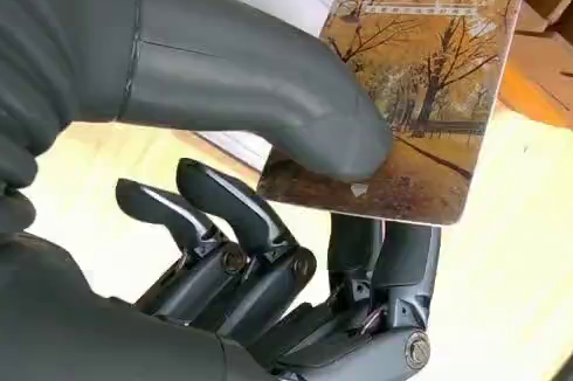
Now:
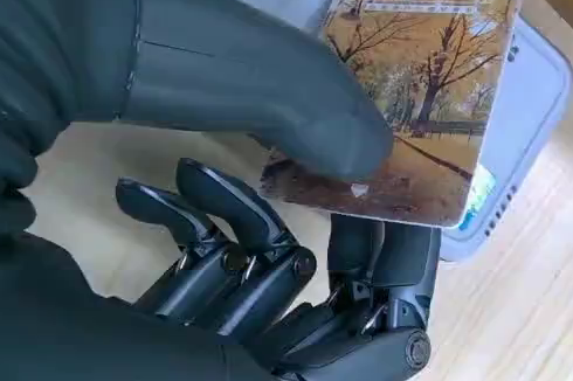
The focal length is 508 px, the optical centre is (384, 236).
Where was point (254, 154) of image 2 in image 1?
hidden
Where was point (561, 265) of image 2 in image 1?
hidden
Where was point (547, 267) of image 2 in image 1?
hidden
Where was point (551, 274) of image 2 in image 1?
hidden
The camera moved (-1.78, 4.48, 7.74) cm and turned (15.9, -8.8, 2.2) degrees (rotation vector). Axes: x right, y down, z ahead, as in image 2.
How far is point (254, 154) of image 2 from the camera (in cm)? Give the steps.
Match in image 1: hidden, so can't triangulate
Depth ≈ 19.2 cm
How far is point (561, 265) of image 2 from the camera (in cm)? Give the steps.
Match in image 1: hidden, so can't triangulate
Depth ≈ 24.3 cm
